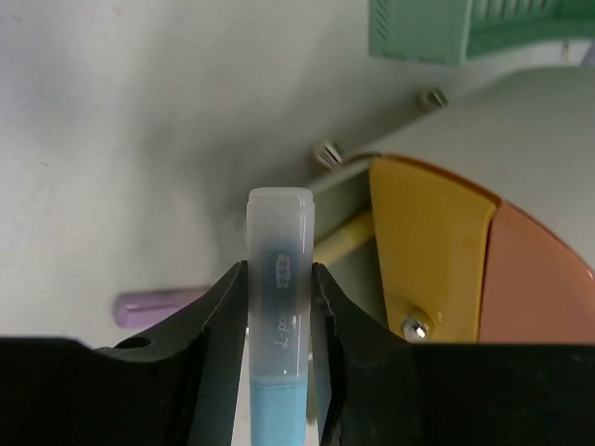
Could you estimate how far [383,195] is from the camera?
0.237 m

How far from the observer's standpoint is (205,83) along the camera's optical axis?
0.840 ft

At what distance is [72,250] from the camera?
0.825 feet

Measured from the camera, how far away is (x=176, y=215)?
28.3 centimetres

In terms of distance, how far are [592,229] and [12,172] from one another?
0.298 meters

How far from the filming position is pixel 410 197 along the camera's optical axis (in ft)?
0.713

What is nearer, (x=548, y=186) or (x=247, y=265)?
(x=247, y=265)

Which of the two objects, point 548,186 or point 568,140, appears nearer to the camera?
point 548,186

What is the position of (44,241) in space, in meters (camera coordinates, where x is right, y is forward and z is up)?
(-0.159, 0.240, -0.012)

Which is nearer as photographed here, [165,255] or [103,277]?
[103,277]

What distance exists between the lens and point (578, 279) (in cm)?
17.2

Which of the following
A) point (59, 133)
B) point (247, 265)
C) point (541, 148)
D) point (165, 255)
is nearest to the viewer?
point (247, 265)

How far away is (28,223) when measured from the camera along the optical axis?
0.231 m

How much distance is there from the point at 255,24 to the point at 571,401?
10.85 inches

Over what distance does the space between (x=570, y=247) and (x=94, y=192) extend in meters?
0.263

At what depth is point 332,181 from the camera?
0.229 m

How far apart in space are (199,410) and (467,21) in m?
0.264

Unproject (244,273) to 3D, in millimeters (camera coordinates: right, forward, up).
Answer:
(-18, 130, -17)

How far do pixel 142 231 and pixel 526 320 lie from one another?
247mm

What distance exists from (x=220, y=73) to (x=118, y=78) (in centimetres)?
6.4

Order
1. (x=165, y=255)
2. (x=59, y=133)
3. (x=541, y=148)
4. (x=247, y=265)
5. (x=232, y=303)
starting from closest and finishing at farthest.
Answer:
(x=232, y=303)
(x=247, y=265)
(x=541, y=148)
(x=59, y=133)
(x=165, y=255)

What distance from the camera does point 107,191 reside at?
24.9 cm

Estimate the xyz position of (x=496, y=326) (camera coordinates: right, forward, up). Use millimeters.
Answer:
(115, 221, -59)
